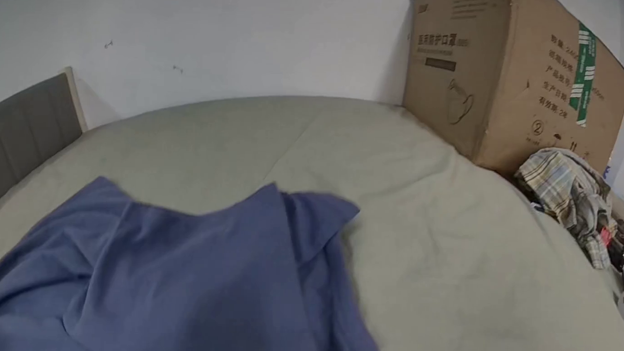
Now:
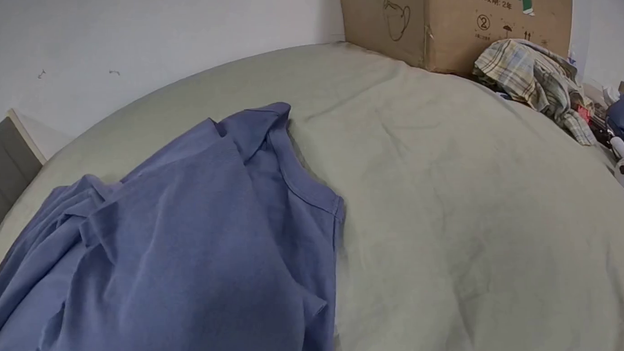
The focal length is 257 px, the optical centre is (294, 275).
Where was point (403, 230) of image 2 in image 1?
[425, 345]
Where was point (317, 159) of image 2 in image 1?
[364, 251]
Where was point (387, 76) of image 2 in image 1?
[438, 167]
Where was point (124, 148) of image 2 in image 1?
[173, 161]
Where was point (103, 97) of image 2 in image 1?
[160, 91]
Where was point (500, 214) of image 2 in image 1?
[506, 342]
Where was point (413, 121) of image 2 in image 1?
[453, 228]
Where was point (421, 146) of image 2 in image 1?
[455, 258]
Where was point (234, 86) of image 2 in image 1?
[291, 131]
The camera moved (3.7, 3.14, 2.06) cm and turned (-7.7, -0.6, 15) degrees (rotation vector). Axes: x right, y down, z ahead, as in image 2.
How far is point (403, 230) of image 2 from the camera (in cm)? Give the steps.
Match in image 1: (425, 345)
Lens distortion: too large to triangulate
Estimated depth: about 15.9 cm
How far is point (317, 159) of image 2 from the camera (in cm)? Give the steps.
Match in image 1: (364, 251)
Lens distortion: too large to triangulate
Estimated depth: about 21.7 cm
